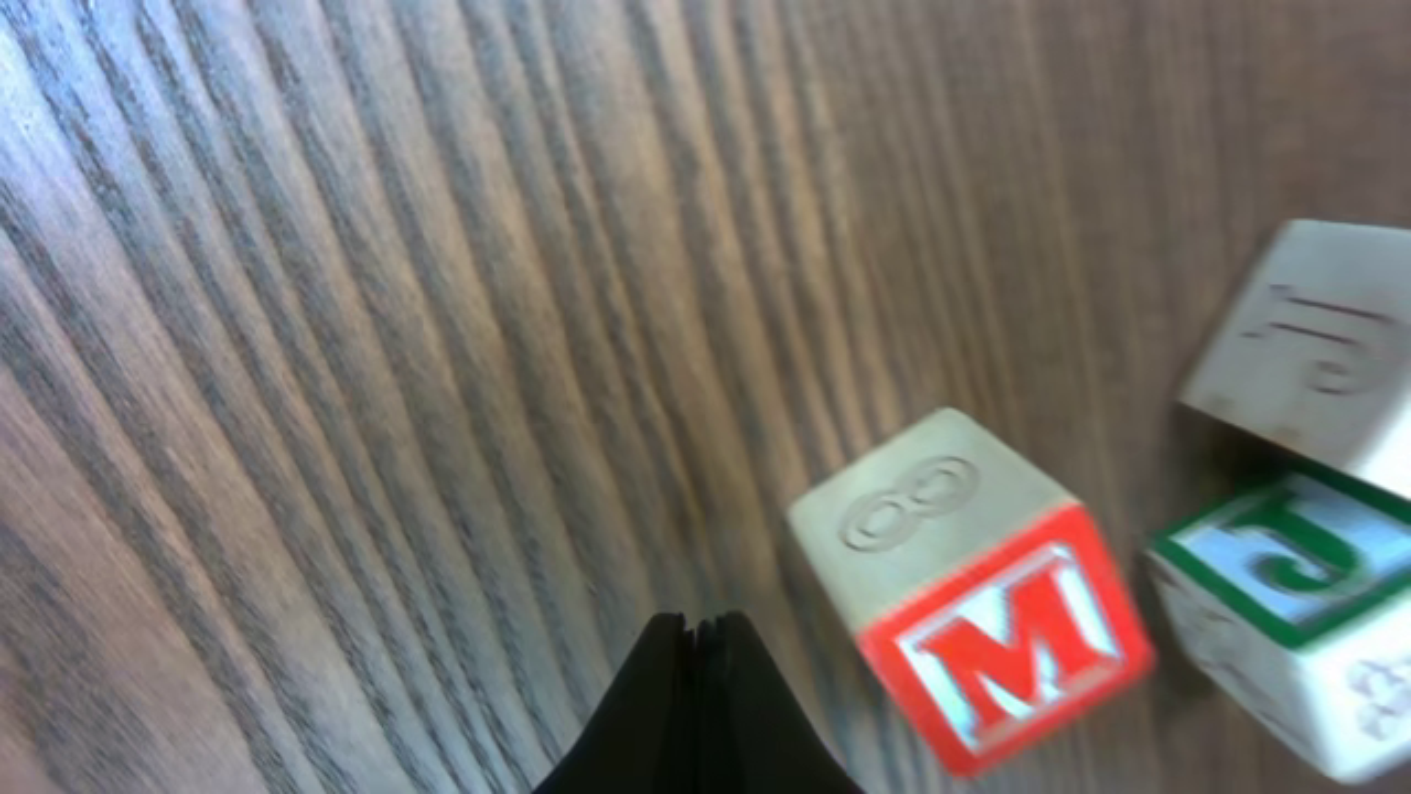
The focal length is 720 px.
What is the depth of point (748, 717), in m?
0.065
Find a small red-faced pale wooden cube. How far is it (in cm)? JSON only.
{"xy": [949, 539], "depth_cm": 8.6}
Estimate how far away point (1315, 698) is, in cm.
9.7
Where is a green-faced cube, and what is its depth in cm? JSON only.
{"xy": [1286, 570], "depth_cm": 10.4}
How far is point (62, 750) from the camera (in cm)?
10.2
